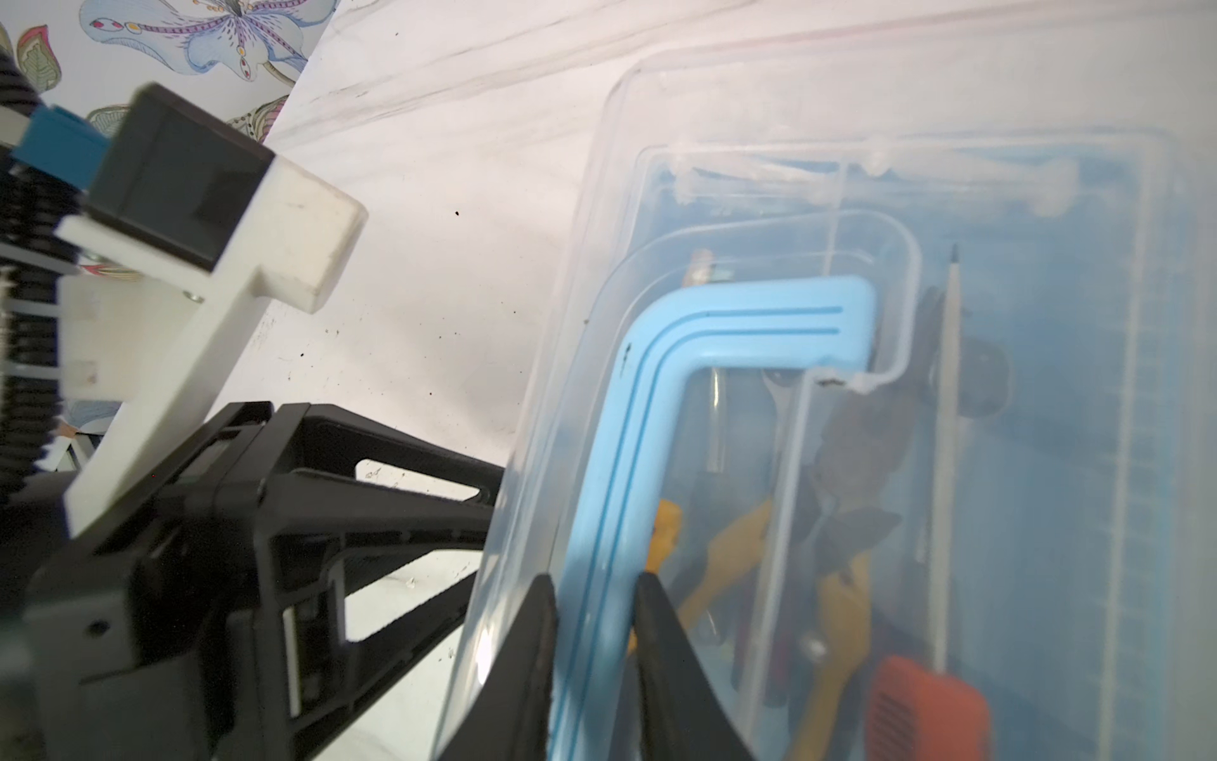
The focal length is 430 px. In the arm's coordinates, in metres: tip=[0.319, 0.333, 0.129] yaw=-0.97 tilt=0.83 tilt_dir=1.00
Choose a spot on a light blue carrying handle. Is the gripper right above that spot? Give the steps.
Light blue carrying handle: pixel (771, 323)
Spot straight below the gripper: (587, 602)
Gap right in the picture ≈ 0.044 m
Gap up in the picture ≈ 0.057 m
Picture right, in the arm's axes = (cos(yaw), sin(yaw)) = (cos(-0.97), sin(-0.97)) = (0.565, -0.825)
Picture up, in the arm's axes = (-sin(yaw), cos(yaw)) = (0.825, 0.565)
Move = gap right × picture right + gap up × picture up = 0.044 × (0.565, -0.825) + 0.057 × (0.825, 0.565) = (0.072, -0.004) m
New position = tip + move = (0.319, 0.333) + (0.072, -0.004) = (0.391, 0.329) m
Distance to move = √(0.072² + (-0.004)²) = 0.072 m
Lined up (within 0.02 m)? 0.072 ≥ 0.02, so no
